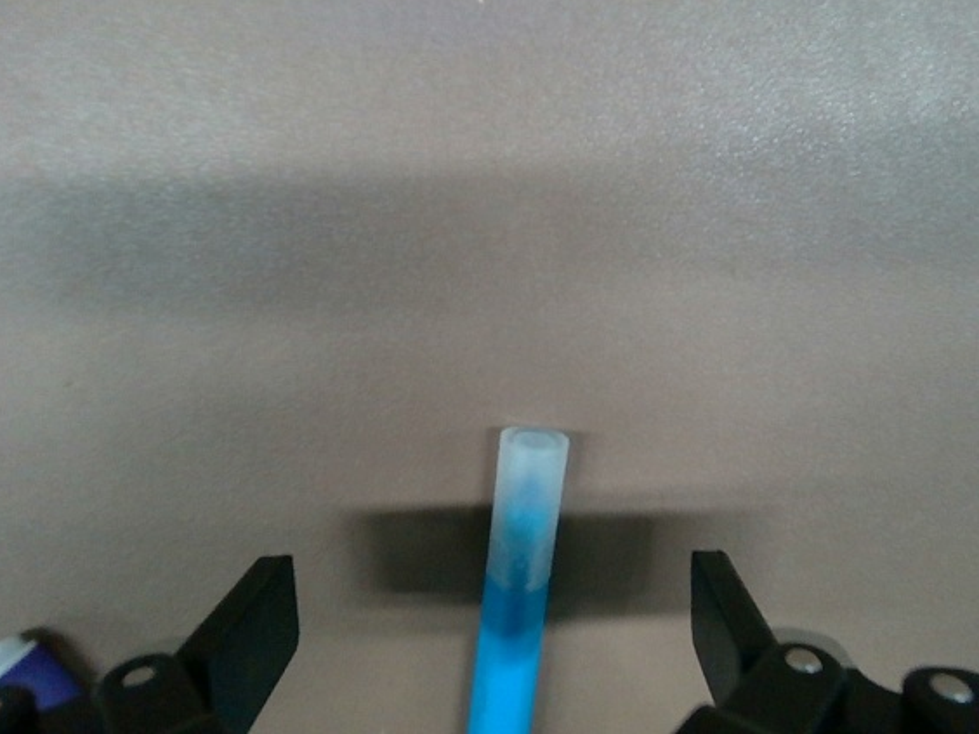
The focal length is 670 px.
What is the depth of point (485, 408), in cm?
15.2
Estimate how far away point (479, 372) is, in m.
0.150
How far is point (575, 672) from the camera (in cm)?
16.8
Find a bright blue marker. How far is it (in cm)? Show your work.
Location: (521, 604)
Opposite edges: (484, 578), (548, 586)
Span in the image = √((548 - 484)² + (586 - 578)²) = 64 px
Actual span ≈ 1.5 cm
Depth = focal length × actual span / span in the image = 670 × 1.5 / 64 = 15.7 cm
